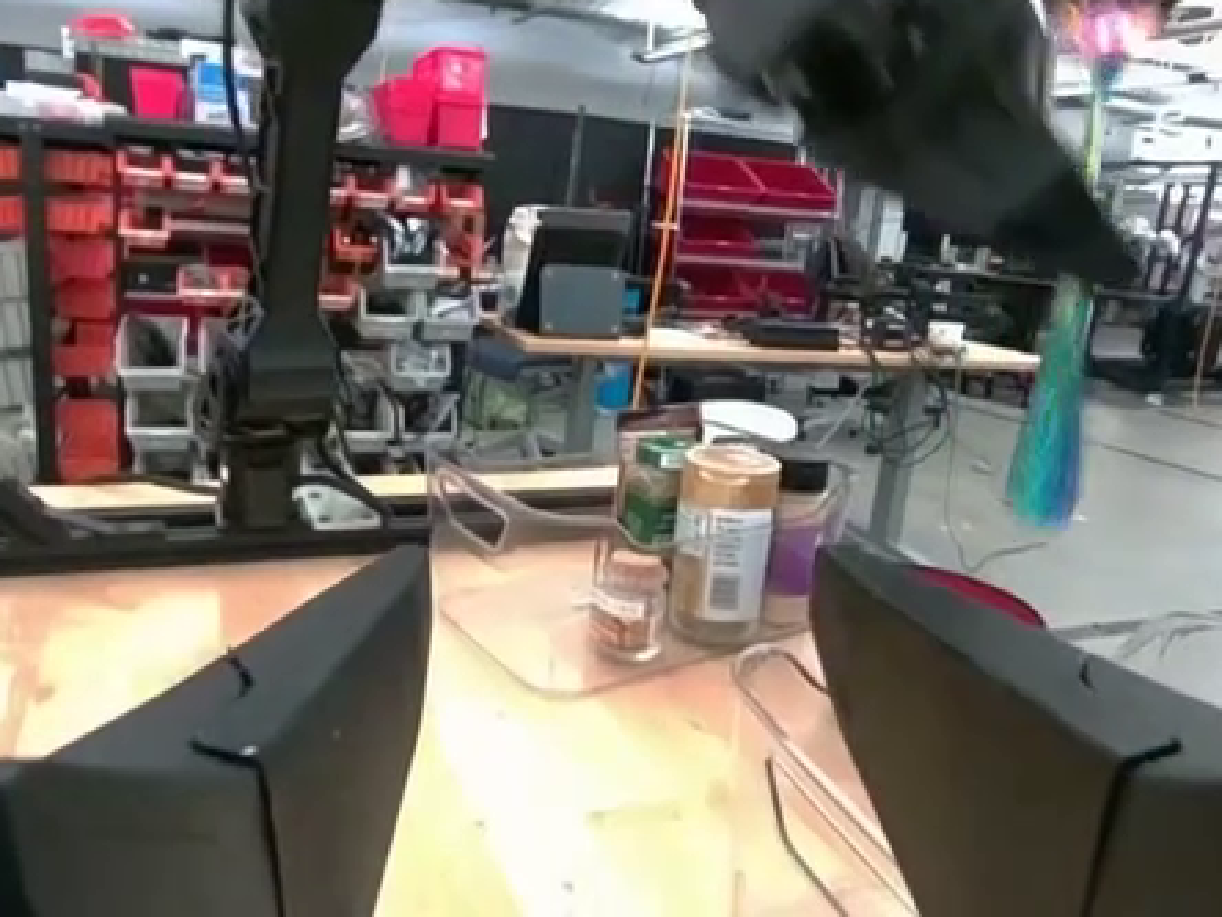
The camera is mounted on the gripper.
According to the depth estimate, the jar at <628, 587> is 20 inches from the camera.
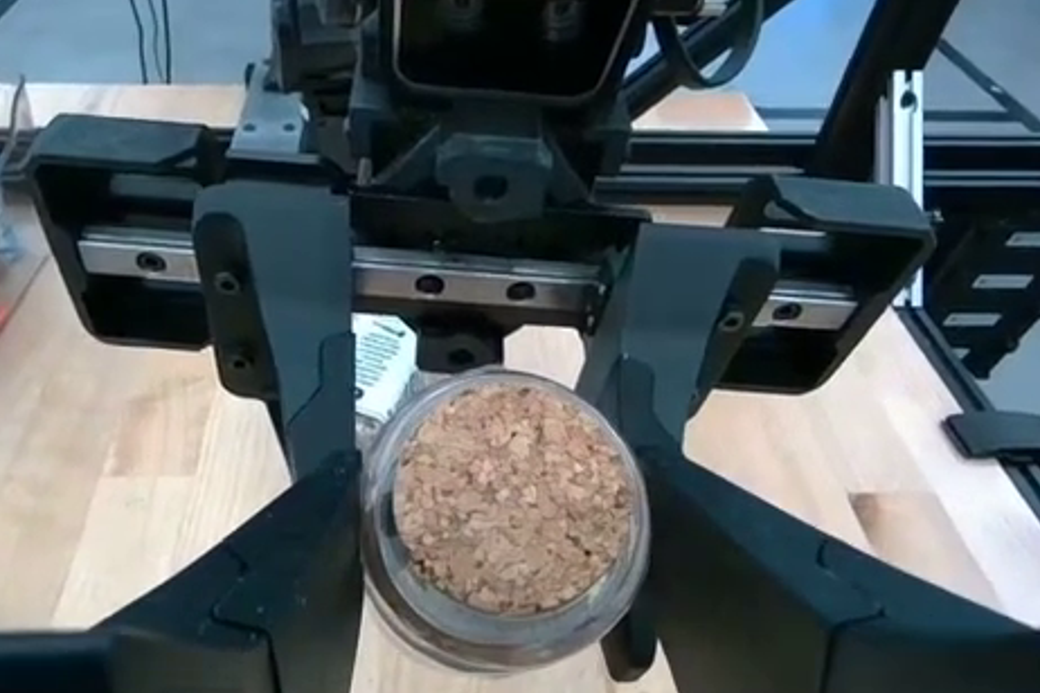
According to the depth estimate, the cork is 4 inches from the camera.
